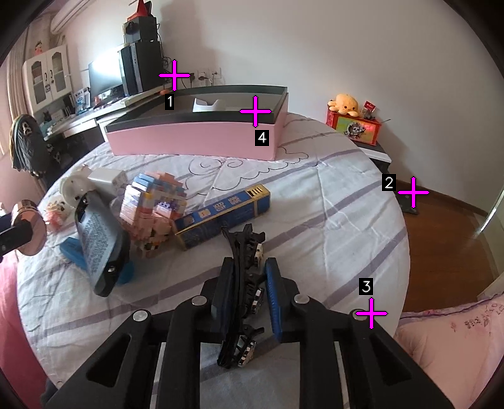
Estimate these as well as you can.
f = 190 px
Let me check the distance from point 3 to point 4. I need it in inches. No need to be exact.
8 in

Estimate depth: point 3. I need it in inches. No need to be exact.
4 in

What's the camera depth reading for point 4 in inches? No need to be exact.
7 in

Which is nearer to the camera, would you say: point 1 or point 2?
Point 1

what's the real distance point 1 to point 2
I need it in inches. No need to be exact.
86 in

